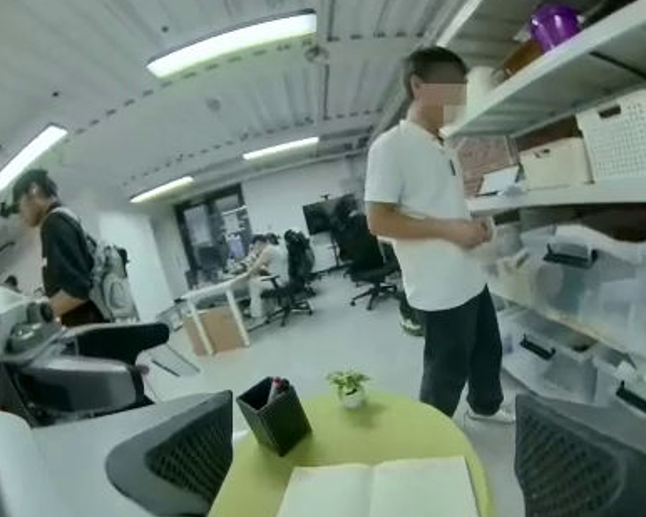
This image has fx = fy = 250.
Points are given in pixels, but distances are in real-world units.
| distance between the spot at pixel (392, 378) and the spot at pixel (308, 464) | 1.37 m. |
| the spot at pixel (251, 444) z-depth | 0.46 m. |
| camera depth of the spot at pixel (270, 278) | 3.39 m. |
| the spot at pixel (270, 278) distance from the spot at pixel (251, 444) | 2.98 m. |
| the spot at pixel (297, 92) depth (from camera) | 3.16 m. |
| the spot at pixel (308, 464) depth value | 0.38 m. |
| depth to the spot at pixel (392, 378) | 1.57 m. |
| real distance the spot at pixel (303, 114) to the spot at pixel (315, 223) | 2.24 m. |
